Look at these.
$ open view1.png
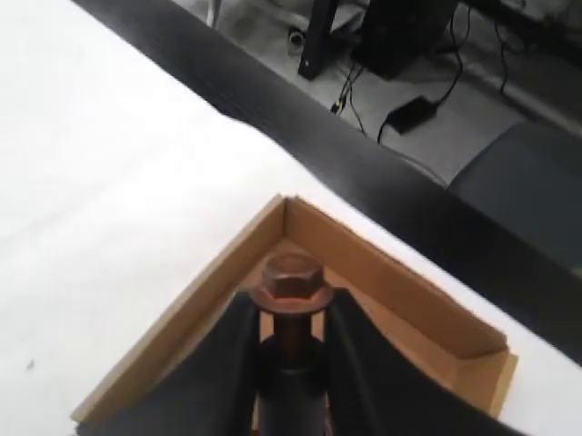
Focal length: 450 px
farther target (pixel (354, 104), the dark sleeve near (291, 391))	pixel (354, 104)
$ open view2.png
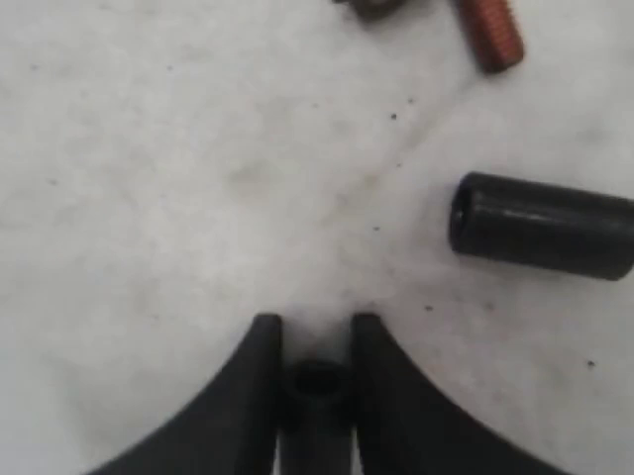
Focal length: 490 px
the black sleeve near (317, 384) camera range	11.3 cm
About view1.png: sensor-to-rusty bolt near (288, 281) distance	10.9 cm
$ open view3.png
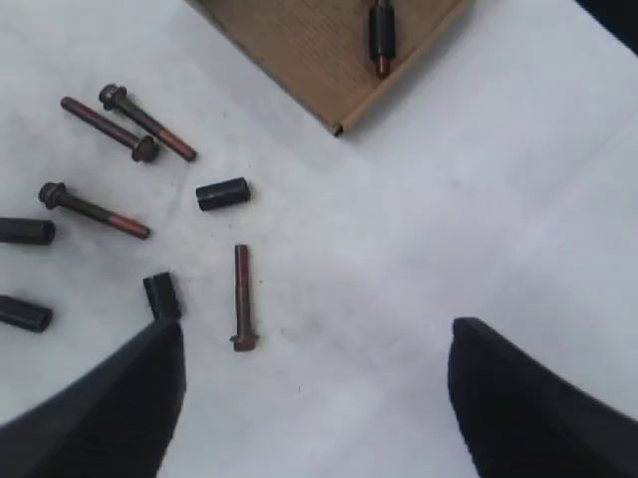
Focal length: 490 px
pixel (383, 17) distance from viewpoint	33.6 cm
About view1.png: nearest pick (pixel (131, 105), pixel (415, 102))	pixel (131, 105)
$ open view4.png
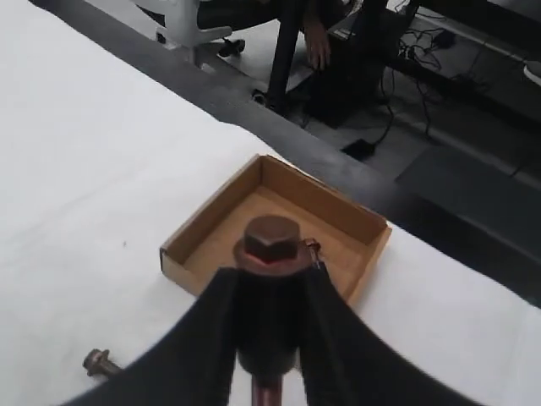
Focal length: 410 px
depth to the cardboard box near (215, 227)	40.4 cm
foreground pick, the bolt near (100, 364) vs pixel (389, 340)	the bolt near (100, 364)
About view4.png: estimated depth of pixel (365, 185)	48.8 cm
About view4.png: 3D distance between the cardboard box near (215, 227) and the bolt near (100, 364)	15.3 cm
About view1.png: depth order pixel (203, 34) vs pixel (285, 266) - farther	pixel (203, 34)
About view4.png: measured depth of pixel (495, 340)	37.8 cm
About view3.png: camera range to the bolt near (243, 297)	33.6 cm
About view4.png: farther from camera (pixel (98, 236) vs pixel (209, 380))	pixel (98, 236)
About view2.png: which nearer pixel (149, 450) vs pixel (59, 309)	pixel (149, 450)
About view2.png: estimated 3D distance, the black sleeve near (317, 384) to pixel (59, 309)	6.4 cm
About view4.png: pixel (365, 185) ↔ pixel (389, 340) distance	18.5 cm
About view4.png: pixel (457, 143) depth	172.6 cm
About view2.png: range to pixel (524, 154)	10.6 cm
